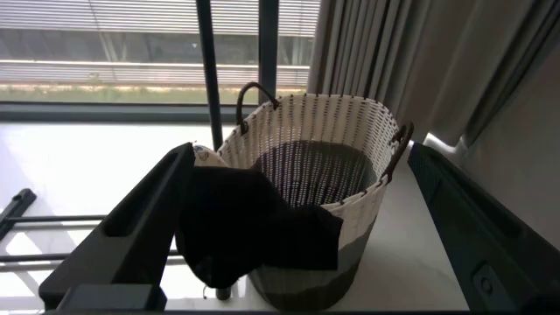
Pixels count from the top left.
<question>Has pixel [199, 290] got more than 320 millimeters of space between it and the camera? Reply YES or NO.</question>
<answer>YES</answer>
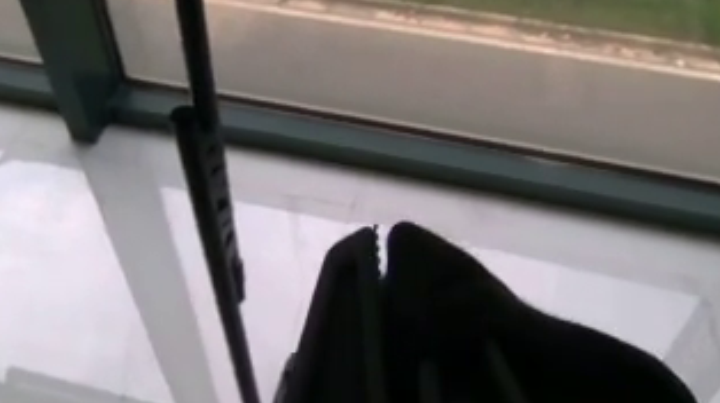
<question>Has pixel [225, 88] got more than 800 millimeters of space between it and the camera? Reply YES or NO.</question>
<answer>YES</answer>
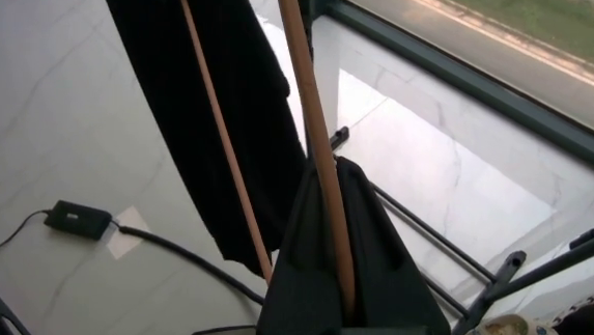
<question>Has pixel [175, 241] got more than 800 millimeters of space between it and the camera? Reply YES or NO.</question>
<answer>YES</answer>
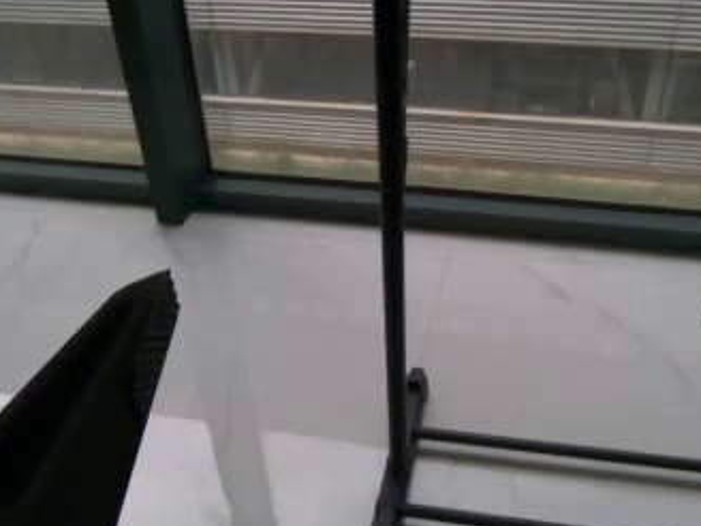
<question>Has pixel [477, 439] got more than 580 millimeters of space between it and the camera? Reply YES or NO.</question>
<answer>YES</answer>
